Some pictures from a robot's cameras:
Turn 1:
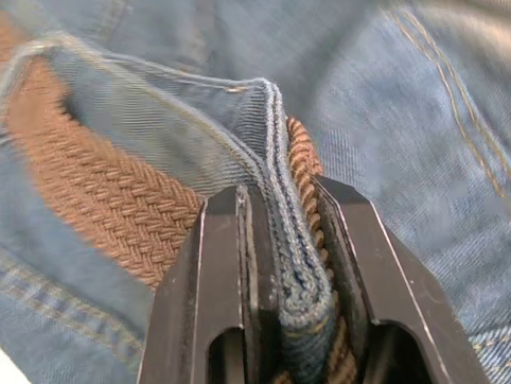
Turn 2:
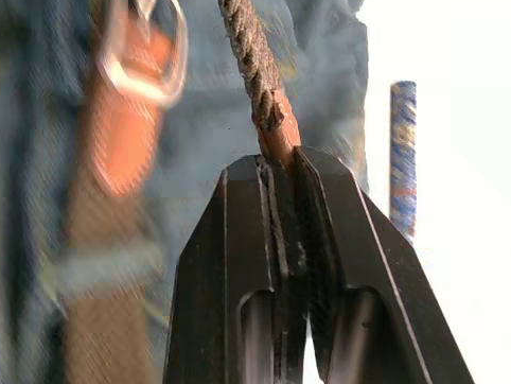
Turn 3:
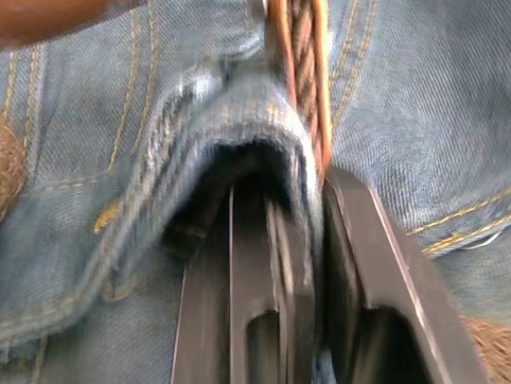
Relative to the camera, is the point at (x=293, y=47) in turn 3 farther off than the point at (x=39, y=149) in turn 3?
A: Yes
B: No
B

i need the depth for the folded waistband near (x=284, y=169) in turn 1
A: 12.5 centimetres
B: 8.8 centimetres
B

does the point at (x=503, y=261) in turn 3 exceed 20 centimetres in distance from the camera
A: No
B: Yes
A

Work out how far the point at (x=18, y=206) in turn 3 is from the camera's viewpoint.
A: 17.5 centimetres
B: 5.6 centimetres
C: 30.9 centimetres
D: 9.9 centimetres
D

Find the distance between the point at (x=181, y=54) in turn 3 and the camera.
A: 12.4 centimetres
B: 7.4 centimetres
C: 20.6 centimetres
A

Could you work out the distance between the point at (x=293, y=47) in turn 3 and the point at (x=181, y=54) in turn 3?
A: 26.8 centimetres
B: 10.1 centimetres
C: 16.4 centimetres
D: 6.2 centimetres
D

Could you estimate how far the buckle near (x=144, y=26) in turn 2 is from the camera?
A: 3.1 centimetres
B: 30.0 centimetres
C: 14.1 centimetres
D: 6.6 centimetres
C

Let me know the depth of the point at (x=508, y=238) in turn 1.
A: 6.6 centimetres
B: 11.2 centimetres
B

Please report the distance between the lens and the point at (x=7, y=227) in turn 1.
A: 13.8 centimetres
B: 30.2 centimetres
A

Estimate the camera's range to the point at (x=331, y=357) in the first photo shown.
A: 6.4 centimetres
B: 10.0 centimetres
A

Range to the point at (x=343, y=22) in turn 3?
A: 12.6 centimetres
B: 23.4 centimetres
A

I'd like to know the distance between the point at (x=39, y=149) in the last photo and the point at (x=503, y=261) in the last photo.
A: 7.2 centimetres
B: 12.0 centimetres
B

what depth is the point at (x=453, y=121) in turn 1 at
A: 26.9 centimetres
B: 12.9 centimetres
B

